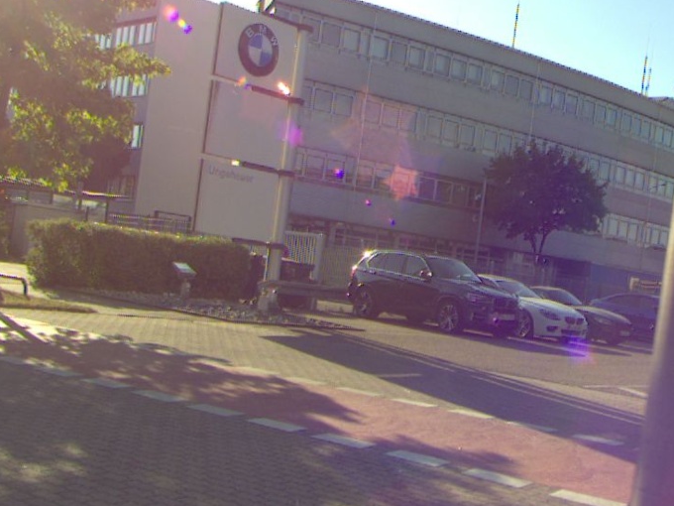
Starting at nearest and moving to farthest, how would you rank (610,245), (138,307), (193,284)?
(138,307), (193,284), (610,245)

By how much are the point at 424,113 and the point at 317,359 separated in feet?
153

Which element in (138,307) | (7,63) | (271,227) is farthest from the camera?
(271,227)

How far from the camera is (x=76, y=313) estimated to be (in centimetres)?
1615

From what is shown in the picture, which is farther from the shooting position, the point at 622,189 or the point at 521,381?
the point at 622,189

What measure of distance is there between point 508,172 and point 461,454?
5031cm

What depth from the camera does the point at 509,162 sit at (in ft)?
189

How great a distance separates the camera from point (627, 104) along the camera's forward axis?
6742 cm

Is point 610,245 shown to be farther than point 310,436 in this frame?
Yes

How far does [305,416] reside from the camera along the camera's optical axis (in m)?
8.83

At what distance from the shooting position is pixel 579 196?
5506 centimetres

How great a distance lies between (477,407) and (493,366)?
4.80 meters

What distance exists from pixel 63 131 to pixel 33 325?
4537 millimetres

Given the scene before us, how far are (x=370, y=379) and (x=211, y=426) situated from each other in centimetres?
421

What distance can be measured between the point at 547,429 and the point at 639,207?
208ft

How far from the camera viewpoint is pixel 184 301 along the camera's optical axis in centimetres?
2038

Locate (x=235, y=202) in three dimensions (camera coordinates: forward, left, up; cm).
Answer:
(1958, 194, 93)

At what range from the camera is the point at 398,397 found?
10.7m

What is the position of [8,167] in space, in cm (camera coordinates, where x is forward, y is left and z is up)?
(1643, 521, 132)

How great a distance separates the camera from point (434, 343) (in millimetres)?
18359

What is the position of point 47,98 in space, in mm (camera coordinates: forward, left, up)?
(15314, 4290, 2215)

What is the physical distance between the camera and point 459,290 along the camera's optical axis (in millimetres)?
21770

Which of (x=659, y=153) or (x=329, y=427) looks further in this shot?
(x=659, y=153)
